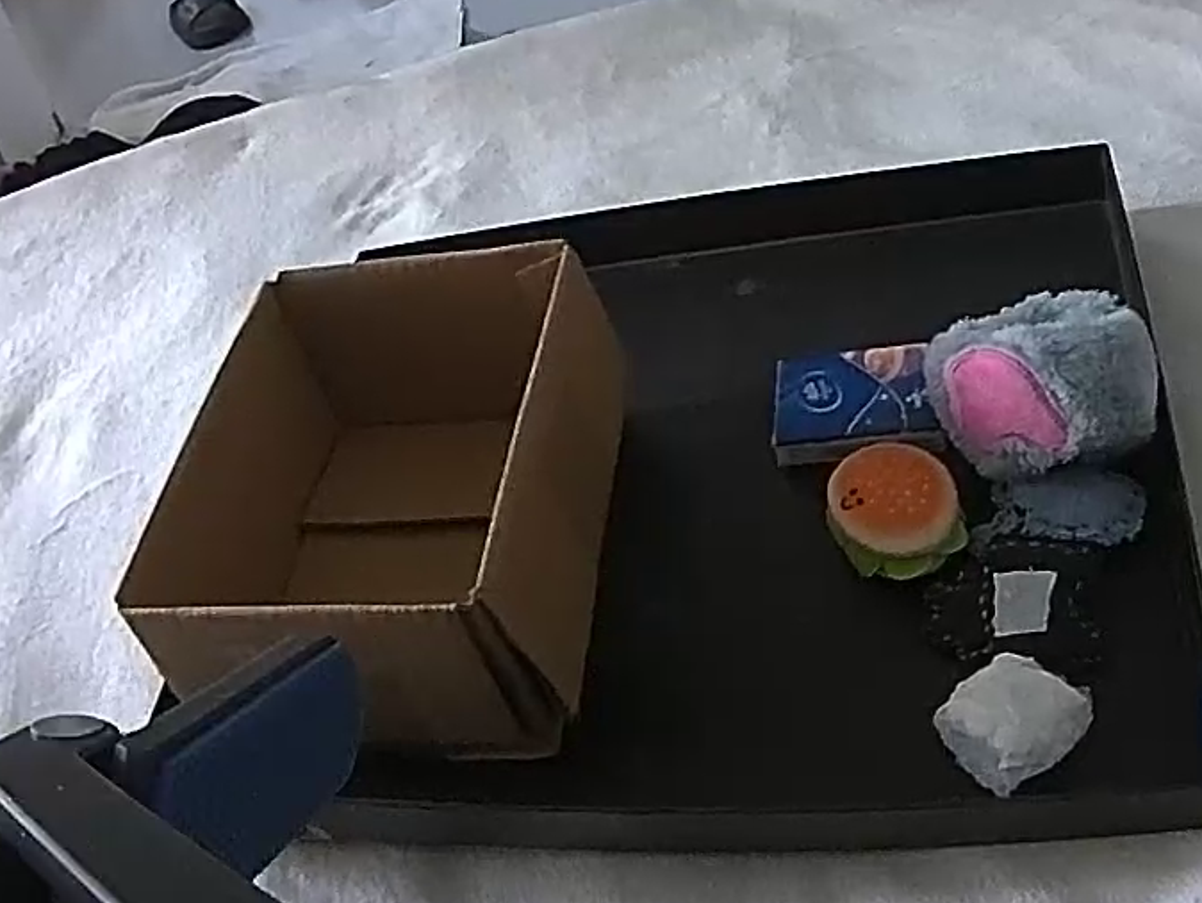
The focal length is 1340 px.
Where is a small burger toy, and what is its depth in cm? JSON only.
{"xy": [892, 507], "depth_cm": 46.6}
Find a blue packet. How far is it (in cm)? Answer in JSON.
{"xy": [853, 400], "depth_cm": 52.0}
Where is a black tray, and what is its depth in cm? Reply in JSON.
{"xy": [1170, 561], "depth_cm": 44.8}
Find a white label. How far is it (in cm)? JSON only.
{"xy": [1010, 605], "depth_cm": 43.6}
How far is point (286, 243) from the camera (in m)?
0.747
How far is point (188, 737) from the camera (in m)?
0.094
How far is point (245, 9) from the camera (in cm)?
202.2
